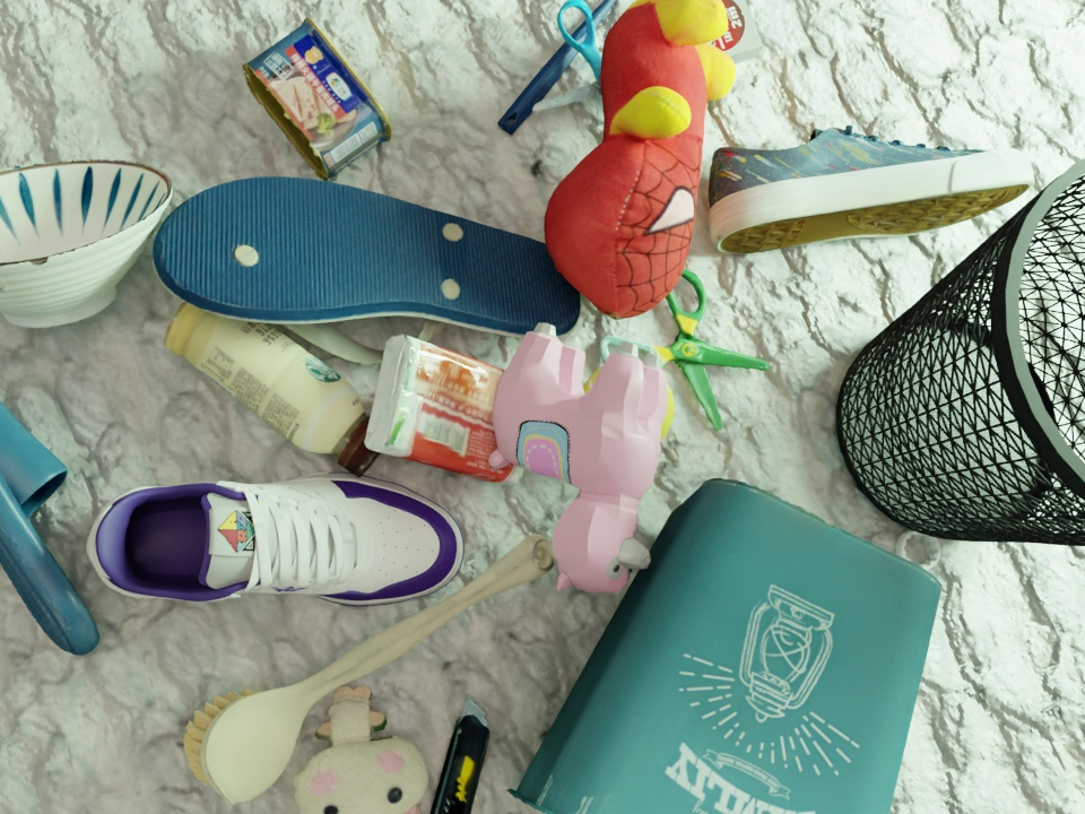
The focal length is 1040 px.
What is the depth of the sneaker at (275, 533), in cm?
65.9
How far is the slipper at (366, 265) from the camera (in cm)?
71.2
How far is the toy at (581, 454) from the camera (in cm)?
65.2
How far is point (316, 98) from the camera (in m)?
0.706
